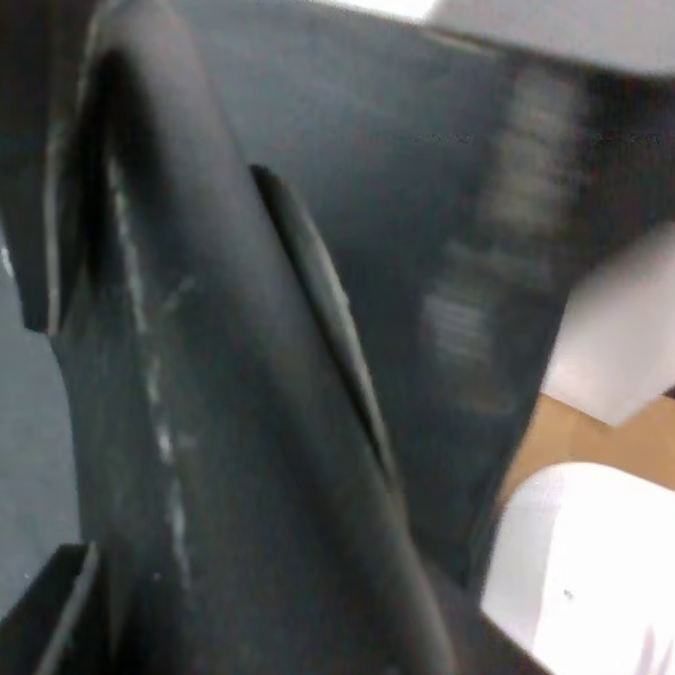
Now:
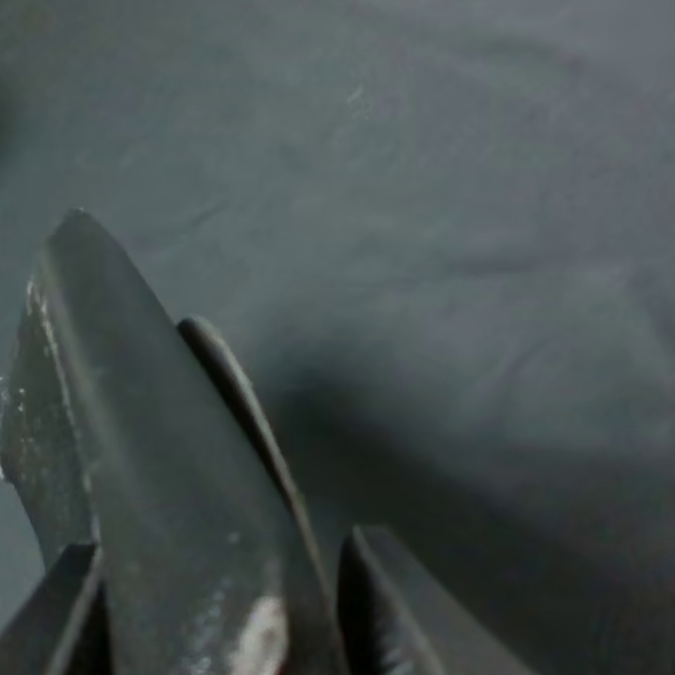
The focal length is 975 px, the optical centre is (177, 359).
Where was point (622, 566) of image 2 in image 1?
[412, 507]
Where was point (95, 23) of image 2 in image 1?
out of view
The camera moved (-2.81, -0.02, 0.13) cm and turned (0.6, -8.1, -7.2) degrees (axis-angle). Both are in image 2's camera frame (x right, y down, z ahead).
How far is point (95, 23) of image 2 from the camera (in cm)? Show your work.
Match in image 1: out of view, so can't triangulate
Estimated depth ≈ 47.5 cm
